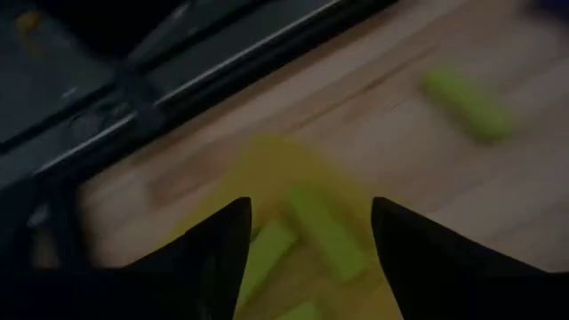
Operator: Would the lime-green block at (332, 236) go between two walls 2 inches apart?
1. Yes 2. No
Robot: 1
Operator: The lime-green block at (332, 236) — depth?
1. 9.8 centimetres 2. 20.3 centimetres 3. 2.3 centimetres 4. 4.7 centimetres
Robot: 2
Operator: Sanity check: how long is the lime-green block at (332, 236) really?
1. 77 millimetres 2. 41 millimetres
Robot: 1
